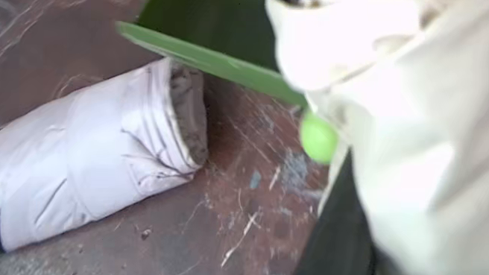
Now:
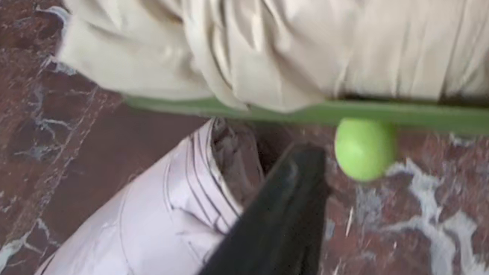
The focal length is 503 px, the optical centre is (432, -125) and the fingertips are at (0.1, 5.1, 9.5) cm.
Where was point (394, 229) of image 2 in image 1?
[313, 195]
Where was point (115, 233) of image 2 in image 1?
[62, 137]
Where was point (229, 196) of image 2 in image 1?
[177, 134]
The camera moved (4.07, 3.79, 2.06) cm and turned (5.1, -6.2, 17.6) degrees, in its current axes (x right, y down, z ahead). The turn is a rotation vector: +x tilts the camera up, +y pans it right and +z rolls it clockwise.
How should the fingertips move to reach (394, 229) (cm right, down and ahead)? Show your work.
In image 1: (313, 195)
Lens distortion: small, but non-square pixels can throw off triangulation
Estimated depth ≈ 25.7 cm
Right of the camera ≈ -1.9 cm
Down from the camera ≈ 16.9 cm
From the fingertips = (right, down, depth) - fingertips = (-1.9, 16.9, 25.7) - (0.1, 5.1, 9.5) = (-2.0, 11.8, 16.2) cm
Between the fingers? no
